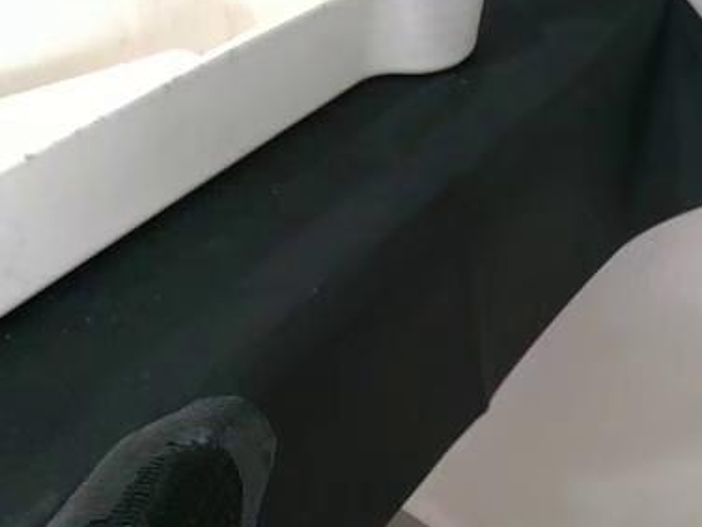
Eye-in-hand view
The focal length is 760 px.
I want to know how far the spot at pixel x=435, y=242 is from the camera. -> 10.3 inches
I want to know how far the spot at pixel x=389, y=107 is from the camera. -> 11.3 inches
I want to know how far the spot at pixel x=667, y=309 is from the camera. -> 18.4 inches
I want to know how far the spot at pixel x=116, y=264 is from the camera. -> 9.0 inches
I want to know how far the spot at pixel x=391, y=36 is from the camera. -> 11.3 inches
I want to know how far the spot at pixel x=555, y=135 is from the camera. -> 12.2 inches
